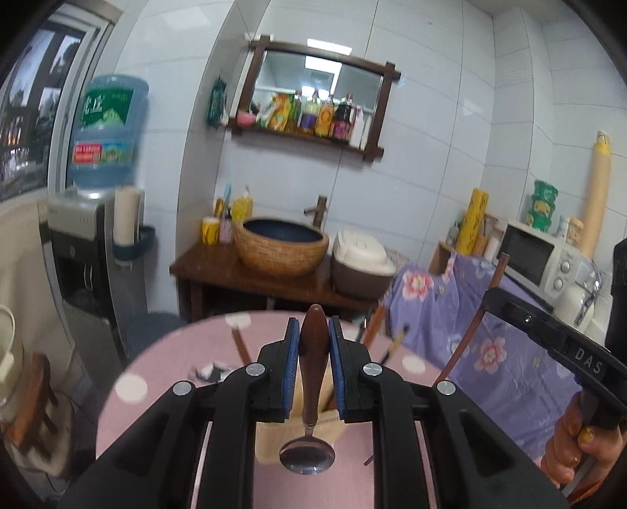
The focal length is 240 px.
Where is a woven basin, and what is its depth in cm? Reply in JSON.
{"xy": [273, 246], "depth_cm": 79.1}
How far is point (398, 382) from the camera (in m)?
0.071
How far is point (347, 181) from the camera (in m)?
1.136
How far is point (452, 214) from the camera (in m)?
1.225
